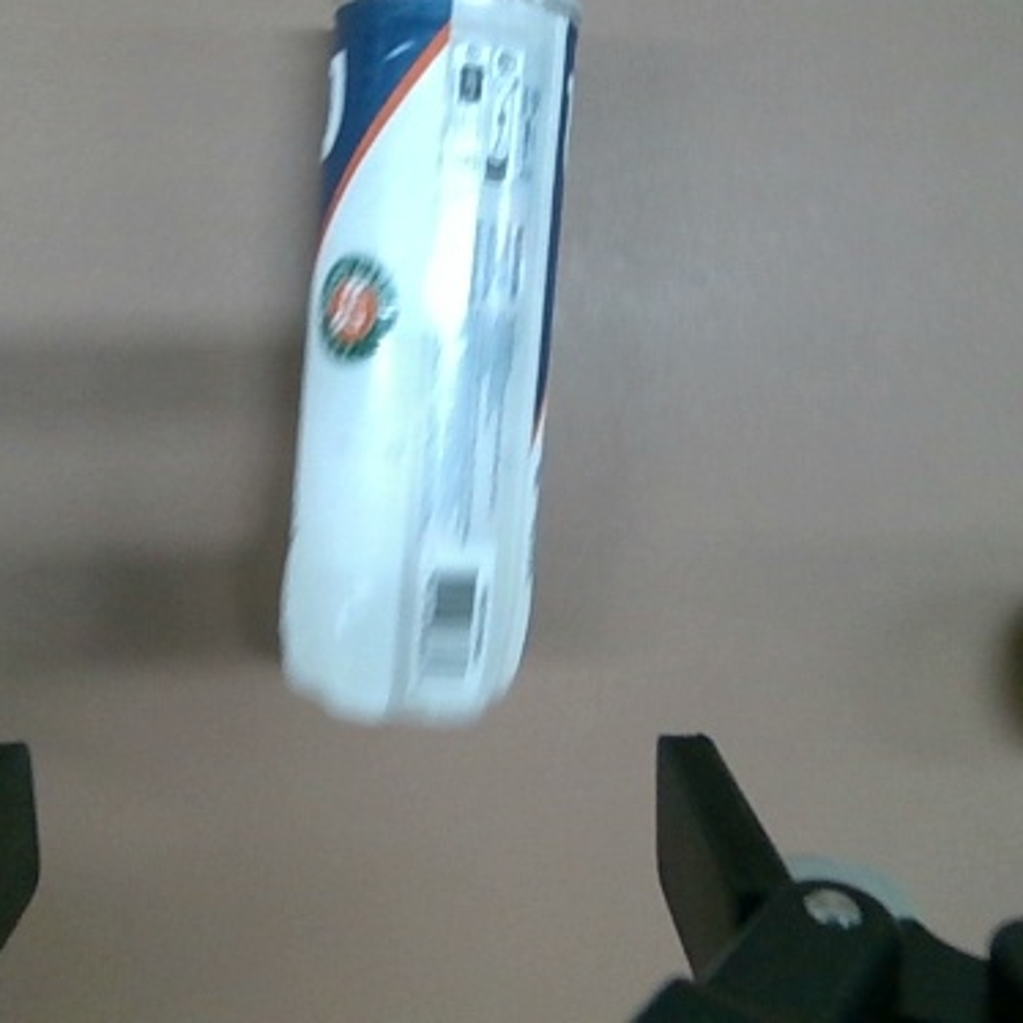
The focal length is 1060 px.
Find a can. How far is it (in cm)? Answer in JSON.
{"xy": [444, 154], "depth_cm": 28.7}
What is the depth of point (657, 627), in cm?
36.7
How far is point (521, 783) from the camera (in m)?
0.37
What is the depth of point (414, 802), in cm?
36.7
